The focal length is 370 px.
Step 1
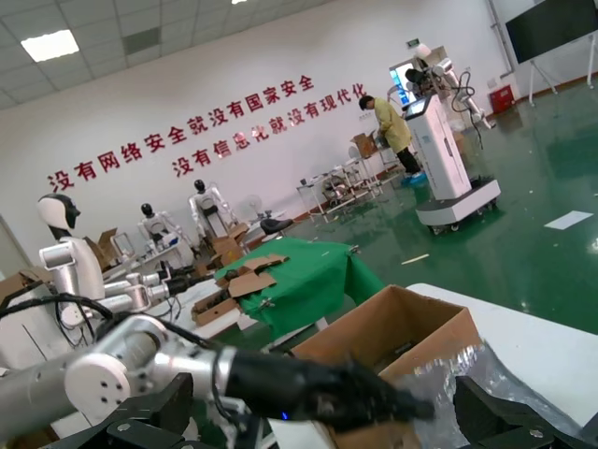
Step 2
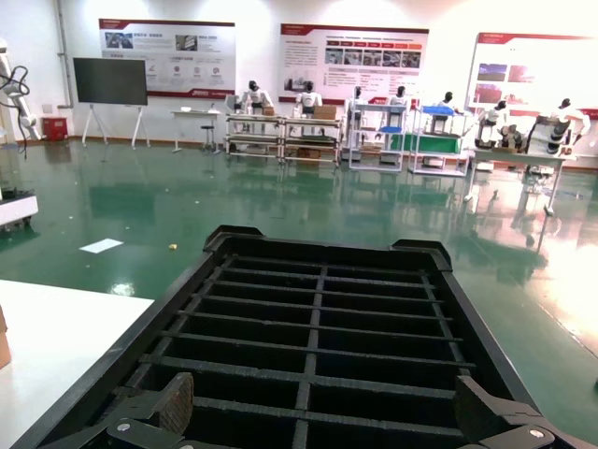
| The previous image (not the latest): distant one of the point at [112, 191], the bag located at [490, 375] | the point at [112, 191] |
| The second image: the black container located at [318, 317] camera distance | 0.42 m |
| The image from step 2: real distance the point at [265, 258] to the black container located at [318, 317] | 0.17 m |
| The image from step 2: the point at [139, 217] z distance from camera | 3.29 m |
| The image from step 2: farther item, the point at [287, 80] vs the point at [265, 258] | the point at [287, 80] |
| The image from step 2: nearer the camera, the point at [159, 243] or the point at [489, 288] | the point at [489, 288] |
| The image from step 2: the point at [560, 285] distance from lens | 2.50 m |
